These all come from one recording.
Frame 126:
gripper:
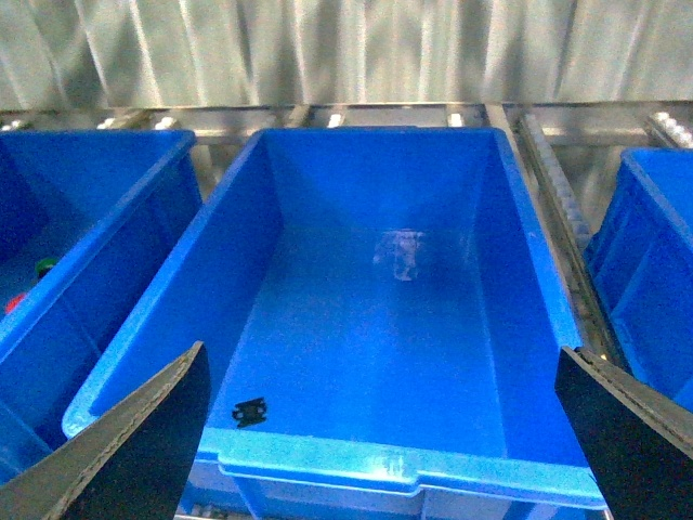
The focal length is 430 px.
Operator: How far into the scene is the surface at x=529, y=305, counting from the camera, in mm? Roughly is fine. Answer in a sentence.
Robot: The depth is 400 mm.
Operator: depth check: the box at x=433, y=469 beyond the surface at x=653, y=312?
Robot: No.
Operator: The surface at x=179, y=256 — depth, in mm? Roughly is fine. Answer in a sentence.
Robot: The camera is 422 mm from the surface at x=179, y=256.
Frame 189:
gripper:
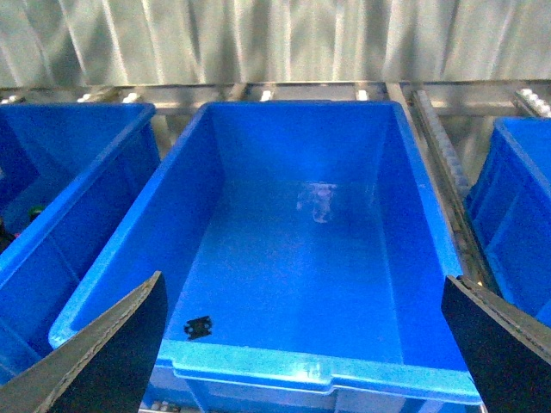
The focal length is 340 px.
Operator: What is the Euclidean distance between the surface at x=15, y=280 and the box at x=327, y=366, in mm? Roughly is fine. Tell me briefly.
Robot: Approximately 336 mm.
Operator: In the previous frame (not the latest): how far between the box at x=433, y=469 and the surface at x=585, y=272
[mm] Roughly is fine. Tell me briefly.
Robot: 459 mm or so.
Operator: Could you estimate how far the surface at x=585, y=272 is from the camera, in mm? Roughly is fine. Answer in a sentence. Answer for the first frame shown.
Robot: That's 590 mm.
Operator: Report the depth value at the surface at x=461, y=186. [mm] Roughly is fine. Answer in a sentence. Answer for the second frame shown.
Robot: Its depth is about 640 mm.
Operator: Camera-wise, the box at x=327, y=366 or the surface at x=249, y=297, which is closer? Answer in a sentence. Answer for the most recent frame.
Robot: That's the box at x=327, y=366.
